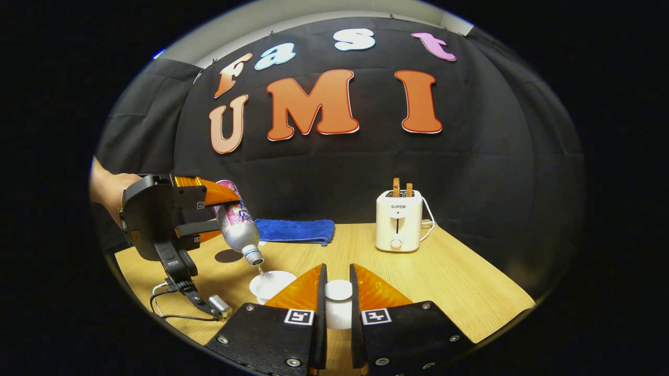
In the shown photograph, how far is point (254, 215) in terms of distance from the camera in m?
0.719

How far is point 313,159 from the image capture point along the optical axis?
1.980 ft

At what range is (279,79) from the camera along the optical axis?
1.761 ft

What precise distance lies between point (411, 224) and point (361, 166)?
30.1 centimetres

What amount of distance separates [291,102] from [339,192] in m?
0.448

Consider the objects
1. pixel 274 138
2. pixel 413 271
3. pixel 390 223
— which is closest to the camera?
pixel 413 271

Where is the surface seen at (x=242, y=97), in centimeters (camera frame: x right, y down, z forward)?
(-44.9, -52.3, 58.5)

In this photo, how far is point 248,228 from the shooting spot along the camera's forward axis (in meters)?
0.216

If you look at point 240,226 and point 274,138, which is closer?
point 240,226

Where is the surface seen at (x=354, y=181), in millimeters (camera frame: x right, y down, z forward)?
(66, -47, 599)

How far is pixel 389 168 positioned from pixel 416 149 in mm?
127

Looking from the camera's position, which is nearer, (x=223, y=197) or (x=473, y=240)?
(x=223, y=197)

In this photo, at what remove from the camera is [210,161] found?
0.702m

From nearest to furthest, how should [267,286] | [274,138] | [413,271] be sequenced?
[267,286], [413,271], [274,138]

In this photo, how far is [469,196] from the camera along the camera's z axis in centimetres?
48.5

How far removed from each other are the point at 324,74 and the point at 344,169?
44.8 centimetres

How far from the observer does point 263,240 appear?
519 millimetres

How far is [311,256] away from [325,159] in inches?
14.88

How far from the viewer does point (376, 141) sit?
540 mm

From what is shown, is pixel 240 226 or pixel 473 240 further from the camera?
pixel 473 240

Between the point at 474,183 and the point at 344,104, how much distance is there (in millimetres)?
585

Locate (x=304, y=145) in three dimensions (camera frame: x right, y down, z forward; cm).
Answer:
(-11.5, -20.1, 59.4)

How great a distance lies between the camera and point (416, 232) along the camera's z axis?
0.364 m
